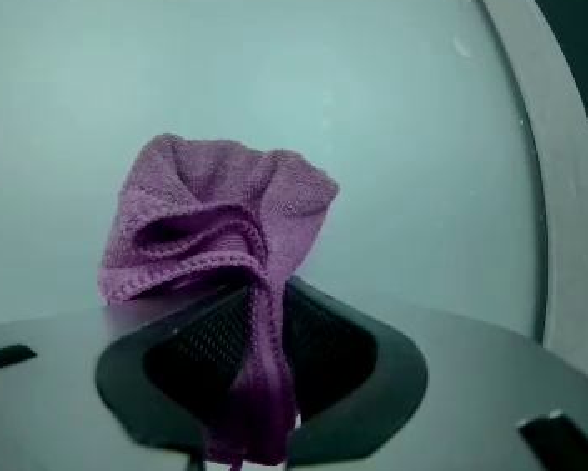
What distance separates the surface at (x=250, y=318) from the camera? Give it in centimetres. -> It's about 11.1 cm away.
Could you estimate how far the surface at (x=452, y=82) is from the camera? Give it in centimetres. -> 14.9 cm from the camera.
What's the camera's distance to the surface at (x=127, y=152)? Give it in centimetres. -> Estimated at 12.5 cm.
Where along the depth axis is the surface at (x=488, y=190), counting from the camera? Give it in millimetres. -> Roughly 153 mm from the viewpoint.
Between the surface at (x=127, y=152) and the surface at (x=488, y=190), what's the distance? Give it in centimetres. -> Estimated: 23.8 cm.
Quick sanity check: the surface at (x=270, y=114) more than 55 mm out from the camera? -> yes
